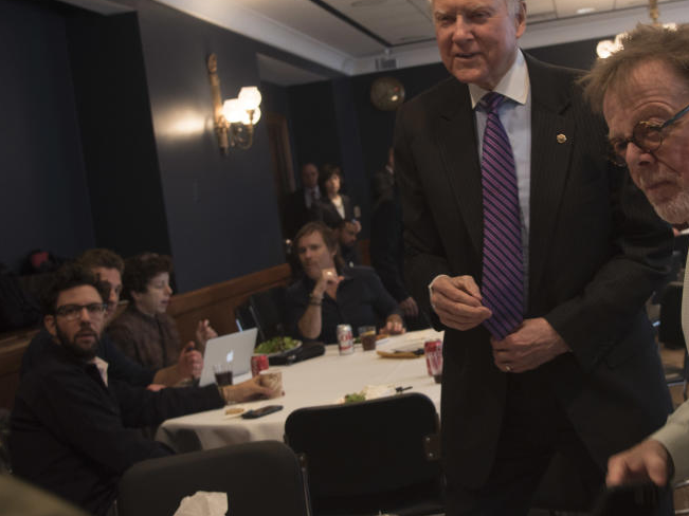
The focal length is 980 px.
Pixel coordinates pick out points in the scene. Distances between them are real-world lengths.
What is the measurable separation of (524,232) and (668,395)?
48 centimetres

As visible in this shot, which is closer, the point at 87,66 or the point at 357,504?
the point at 357,504

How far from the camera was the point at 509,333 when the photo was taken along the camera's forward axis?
1906 mm

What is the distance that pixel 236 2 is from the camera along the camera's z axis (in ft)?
28.5

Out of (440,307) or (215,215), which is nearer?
(440,307)

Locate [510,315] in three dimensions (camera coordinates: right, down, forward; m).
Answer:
(0.33, 0.12, 1.94)

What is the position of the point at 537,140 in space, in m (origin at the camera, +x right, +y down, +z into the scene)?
(0.40, -0.24, 1.97)

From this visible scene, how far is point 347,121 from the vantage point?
1283 cm

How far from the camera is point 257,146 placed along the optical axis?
29.9ft

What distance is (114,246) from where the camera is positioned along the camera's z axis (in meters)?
7.24

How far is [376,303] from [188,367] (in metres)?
1.56

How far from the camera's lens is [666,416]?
1.96 m

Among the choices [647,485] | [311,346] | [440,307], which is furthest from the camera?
[311,346]

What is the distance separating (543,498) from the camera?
202cm

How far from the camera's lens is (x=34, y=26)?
689 centimetres

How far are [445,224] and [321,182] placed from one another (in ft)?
28.8

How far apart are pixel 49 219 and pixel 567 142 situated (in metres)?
5.47

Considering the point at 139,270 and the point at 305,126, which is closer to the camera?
the point at 139,270

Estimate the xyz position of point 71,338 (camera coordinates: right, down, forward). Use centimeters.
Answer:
(-85, 25, 322)

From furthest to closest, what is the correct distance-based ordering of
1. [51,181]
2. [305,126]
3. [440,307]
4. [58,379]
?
1. [305,126]
2. [51,181]
3. [58,379]
4. [440,307]

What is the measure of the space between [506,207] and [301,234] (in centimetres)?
334

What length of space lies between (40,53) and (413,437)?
4.95 metres

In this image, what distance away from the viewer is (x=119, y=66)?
712cm
